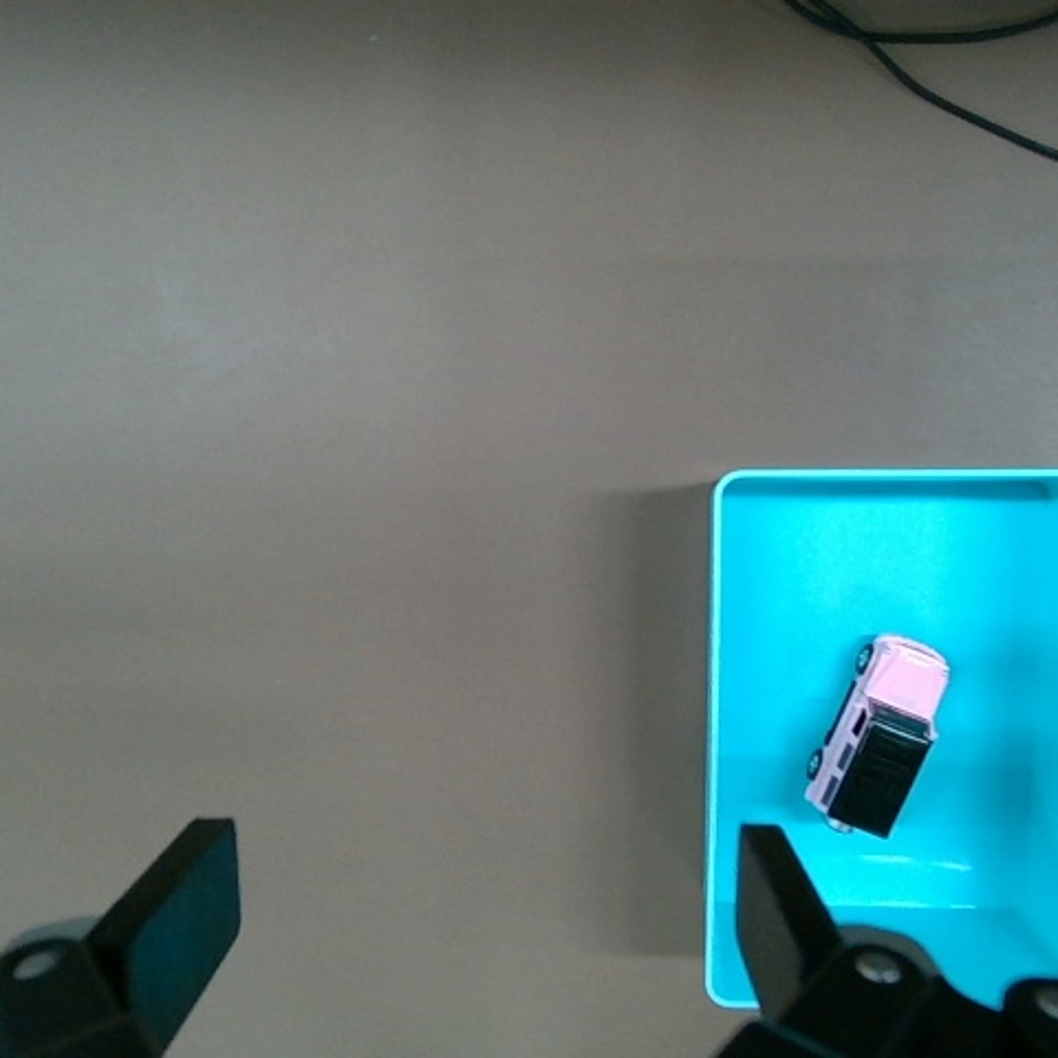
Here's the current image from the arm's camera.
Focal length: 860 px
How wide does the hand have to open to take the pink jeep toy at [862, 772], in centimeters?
5.9 cm
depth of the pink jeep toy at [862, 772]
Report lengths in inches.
20.9 in
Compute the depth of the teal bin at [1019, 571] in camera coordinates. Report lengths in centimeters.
56.5 cm
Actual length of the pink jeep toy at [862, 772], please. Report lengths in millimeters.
131 mm
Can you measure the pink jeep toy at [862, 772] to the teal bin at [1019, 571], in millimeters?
174 mm
